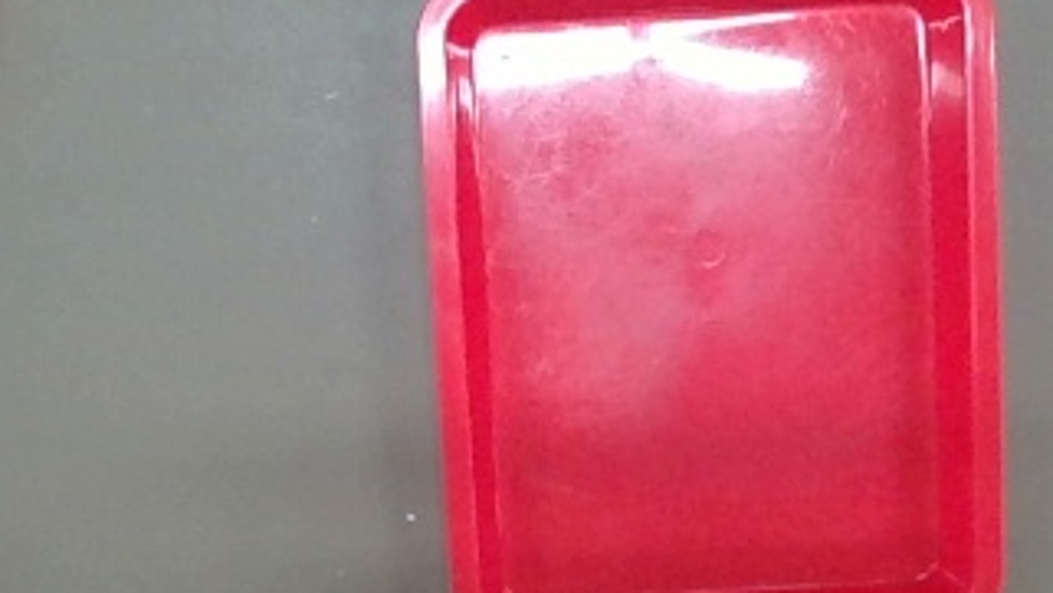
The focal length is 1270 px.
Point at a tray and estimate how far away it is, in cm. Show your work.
Position in the image: (710, 172)
Endpoints: (438, 318), (995, 290)
Apparent size = √((995 - 438)² + (318 - 290)²) = 558 px
True size ≈ 26.2 cm
Depth = focal length × true size / apparent size = 1270 × 26.2 / 558 = 59.6 cm
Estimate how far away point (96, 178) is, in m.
0.62
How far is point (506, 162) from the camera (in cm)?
61.5
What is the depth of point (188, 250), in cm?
62.3
